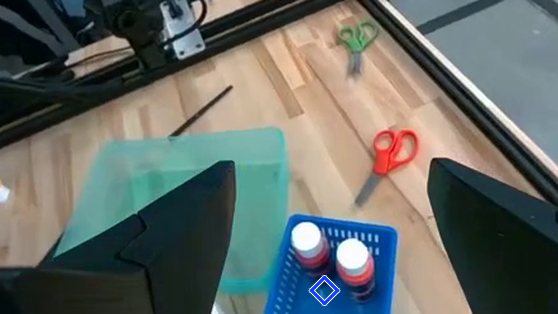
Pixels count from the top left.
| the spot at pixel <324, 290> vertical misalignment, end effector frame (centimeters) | down 27.6 |
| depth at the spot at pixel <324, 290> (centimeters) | 43.6 |
